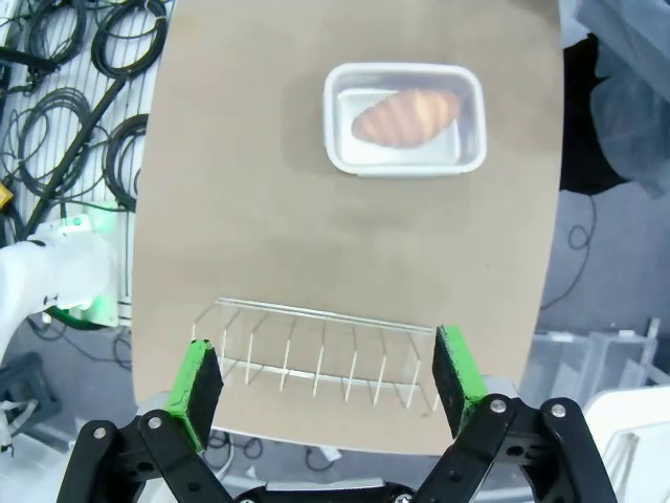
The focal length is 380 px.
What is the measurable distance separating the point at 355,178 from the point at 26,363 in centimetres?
218.0

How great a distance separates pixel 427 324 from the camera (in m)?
0.51

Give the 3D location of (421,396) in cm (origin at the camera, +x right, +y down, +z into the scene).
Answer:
(11.7, 19.7, 51.2)

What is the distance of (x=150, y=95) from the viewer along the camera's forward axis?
61.8 centimetres

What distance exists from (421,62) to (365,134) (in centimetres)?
13.7

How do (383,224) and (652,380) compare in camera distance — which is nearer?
(383,224)

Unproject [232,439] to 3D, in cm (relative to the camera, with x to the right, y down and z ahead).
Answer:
(-48.6, 82.3, 155.4)

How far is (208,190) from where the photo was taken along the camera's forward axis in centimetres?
50.7

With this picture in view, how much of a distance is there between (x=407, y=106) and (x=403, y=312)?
0.888 ft

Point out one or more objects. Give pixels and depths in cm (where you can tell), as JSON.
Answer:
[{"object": "wire rack", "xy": [315, 357]}, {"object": "lidded container", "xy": [407, 117], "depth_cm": 45.3}]

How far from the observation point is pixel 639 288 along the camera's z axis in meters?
1.37

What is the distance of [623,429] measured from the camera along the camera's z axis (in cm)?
54.7

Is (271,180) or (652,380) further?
(652,380)

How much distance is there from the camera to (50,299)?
508mm

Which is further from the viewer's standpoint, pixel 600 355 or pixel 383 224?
pixel 600 355

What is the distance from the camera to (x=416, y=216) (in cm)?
49.4

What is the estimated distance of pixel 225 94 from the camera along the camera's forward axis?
1.629 feet

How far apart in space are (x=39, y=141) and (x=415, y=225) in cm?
82.2
